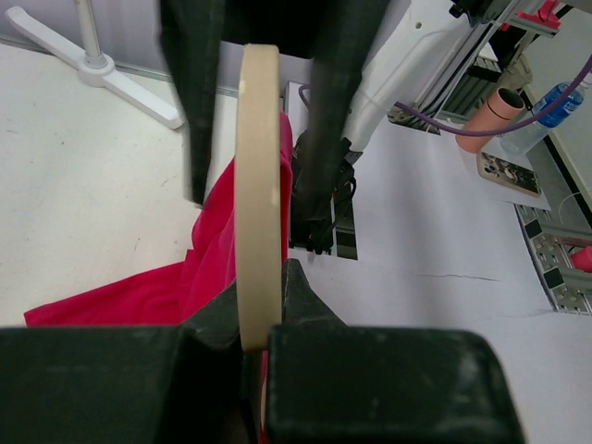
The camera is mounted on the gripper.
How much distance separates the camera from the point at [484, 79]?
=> 970 millimeters
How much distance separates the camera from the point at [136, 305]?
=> 442 millimeters
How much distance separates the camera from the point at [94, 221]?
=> 490 millimeters
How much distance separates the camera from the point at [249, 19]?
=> 138 millimeters
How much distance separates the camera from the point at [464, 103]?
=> 1036 millimeters
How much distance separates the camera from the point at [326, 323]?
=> 81 millimeters
